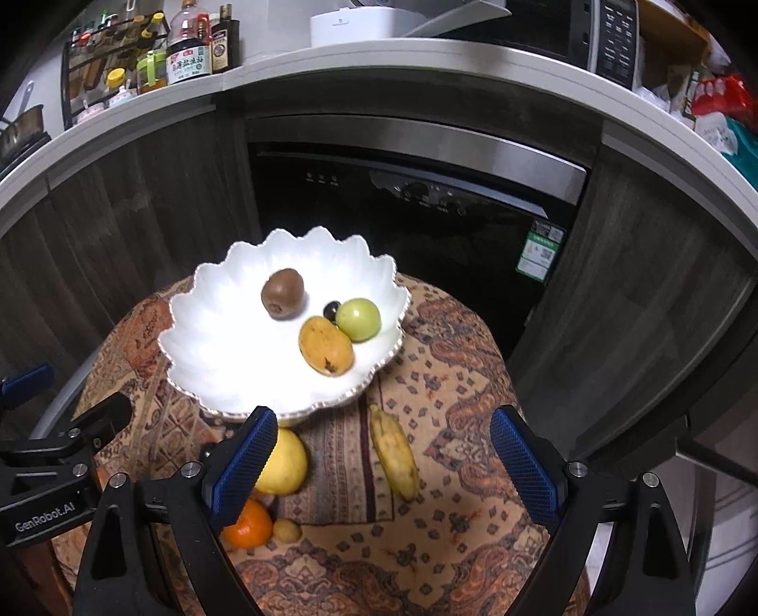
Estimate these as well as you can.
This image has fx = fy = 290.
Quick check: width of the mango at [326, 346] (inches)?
1.9 in
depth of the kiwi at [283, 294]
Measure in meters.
0.328 m
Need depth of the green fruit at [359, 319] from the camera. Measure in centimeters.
30.9 cm
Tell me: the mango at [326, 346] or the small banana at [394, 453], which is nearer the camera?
the small banana
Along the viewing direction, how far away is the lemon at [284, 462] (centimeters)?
20.3 cm
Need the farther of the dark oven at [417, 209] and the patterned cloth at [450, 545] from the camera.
the dark oven
